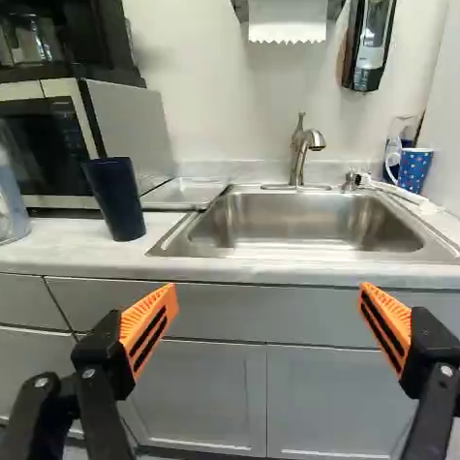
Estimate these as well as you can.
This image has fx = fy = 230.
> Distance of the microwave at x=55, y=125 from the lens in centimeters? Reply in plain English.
Maybe 48.2 cm.
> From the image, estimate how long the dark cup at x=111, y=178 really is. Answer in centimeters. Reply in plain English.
I'd guess 16.0 cm.
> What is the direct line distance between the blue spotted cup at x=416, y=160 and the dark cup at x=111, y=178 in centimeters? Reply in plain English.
approx 77.7 cm
